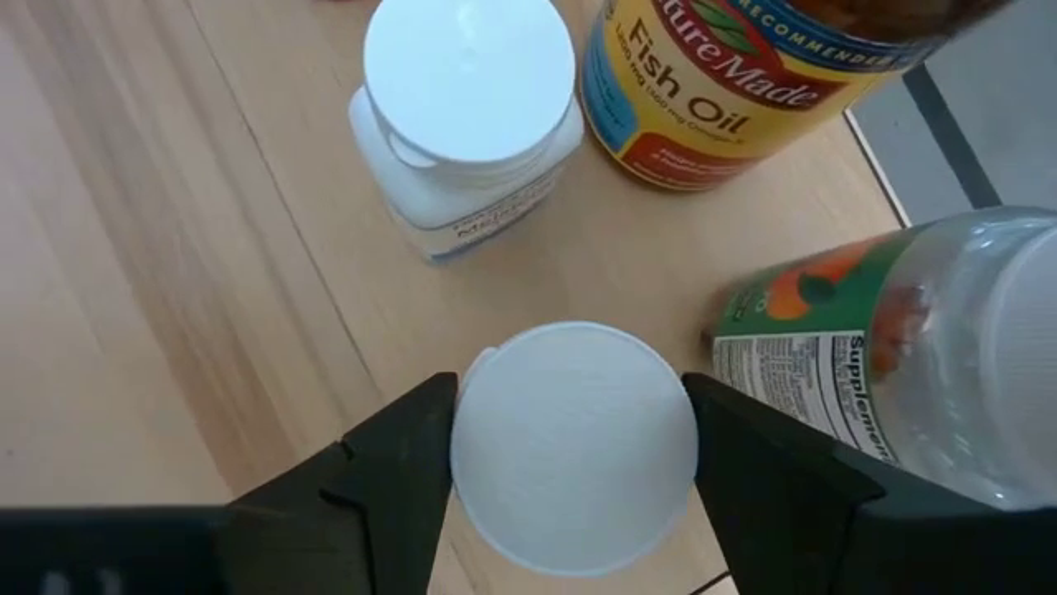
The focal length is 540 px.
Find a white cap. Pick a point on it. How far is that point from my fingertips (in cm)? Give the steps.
Where the fingertips would meet: at (577, 391), depth ≈ 10.9 cm
White cap: at (468, 58), depth ≈ 9.8 cm
Forward = object depth - fingertip depth = 9.8 - 10.9 = -1.1 cm
Right of the fingertips ≈ -2.1 cm
Down from the fingertips ≈ -6.3 cm
Distance = sqrt(forward^2 + right^2 + down^2) = sqrt((-1.1)^2 + (-2.1)^2 + (-6.3)^2) = 6.7 cm
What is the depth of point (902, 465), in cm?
10.8
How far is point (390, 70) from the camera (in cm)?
9.7
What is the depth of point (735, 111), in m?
0.129
